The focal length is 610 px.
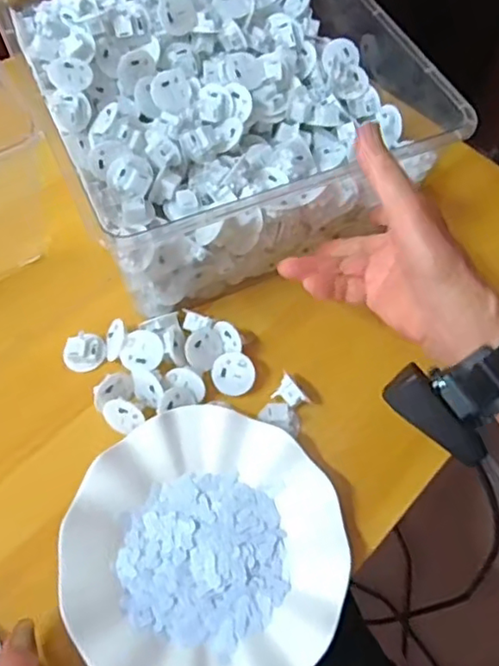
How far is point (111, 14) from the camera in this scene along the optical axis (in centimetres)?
47.2

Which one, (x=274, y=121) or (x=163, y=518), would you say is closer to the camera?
(x=163, y=518)

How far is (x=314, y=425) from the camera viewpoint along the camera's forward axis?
0.481 metres

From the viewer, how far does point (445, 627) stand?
0.881 m

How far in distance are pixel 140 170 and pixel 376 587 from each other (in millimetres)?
722

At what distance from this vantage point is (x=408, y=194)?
1.205ft

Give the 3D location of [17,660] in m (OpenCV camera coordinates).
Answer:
(-0.131, 0.184, 0.357)

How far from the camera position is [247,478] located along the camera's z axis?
44.7 centimetres

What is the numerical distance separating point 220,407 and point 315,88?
0.289m

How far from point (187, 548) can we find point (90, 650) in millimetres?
81

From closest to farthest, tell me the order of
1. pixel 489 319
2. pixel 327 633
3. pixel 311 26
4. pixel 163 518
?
pixel 489 319
pixel 327 633
pixel 163 518
pixel 311 26

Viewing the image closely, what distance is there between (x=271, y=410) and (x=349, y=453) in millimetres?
69

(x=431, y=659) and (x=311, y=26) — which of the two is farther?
(x=431, y=659)

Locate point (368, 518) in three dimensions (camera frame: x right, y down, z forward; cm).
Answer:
(8.7, 13.5, 45.3)

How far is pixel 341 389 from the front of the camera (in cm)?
48.9

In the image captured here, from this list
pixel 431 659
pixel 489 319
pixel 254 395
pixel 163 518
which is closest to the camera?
pixel 489 319

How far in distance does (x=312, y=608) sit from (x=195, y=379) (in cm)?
17.4

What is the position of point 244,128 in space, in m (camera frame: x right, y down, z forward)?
(-0.004, -0.169, 0.493)

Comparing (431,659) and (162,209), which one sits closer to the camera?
(162,209)

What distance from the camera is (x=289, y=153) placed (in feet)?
1.523

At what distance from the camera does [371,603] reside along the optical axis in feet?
2.917

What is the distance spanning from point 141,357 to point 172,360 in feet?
0.078

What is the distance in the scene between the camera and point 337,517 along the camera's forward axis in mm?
425
